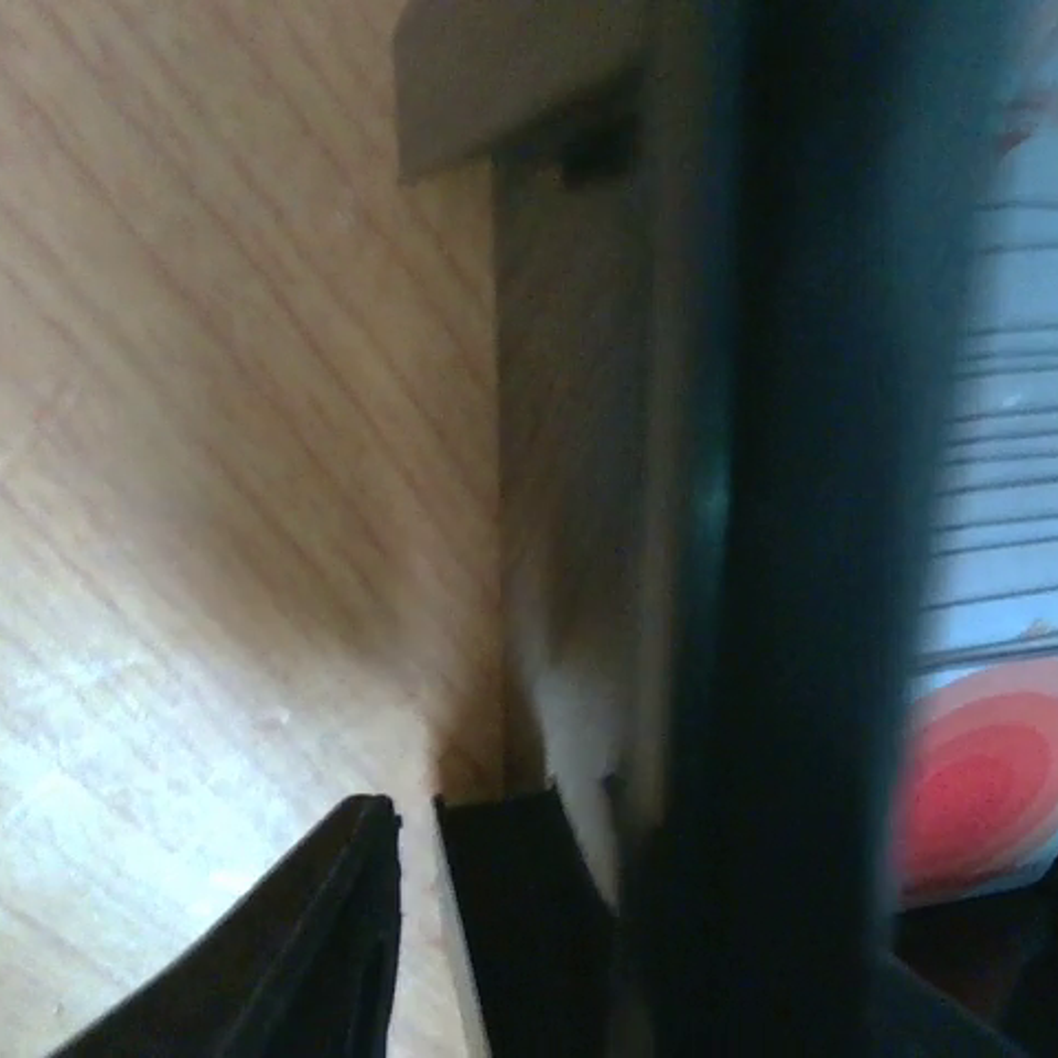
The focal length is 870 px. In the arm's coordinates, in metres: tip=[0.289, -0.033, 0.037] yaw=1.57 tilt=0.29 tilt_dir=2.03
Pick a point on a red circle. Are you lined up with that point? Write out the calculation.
Red circle: pixel (1023, 752)
Going straight down, the gripper lands at: (513, 803)
Error right in the image ≈ 0.081 m
Error up in the image ≈ -0.010 m (measured in the arm's xy plane; from this camera angle, the point appears above the landing spot)
Image right, in the arm's axes = (cos(yaw), sin(yaw)) = (cos(1.57), sin(1.57)) = (0.001, 1.000)
Image up, in the arm's axes = (-sin(yaw), cos(yaw)) = (-1.000, 0.001)
Move = error right * image right + error up * image up = 0.081 * (0.001, 1.000) + (-0.010) * (-1.000, 0.001) = (0.010, 0.081) m
Target = tip + move = (0.289, -0.033) + (0.010, 0.081) = (0.299, 0.048) m
Distance to move = sqrt(0.010^2 + 0.081^2) = 0.082 m
Lined up (within 0.02 m)? 0.082 >= 0.02, so no
